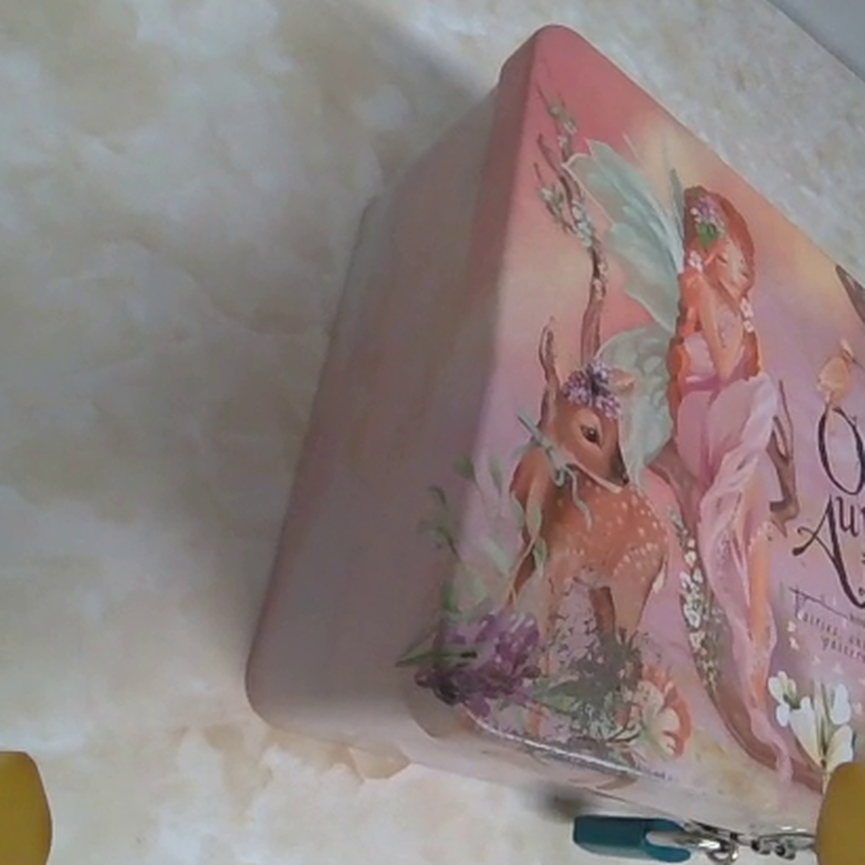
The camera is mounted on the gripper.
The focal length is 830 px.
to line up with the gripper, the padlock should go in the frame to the left.
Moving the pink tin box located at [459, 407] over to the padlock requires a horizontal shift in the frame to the right.
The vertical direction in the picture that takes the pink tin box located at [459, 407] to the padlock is down.
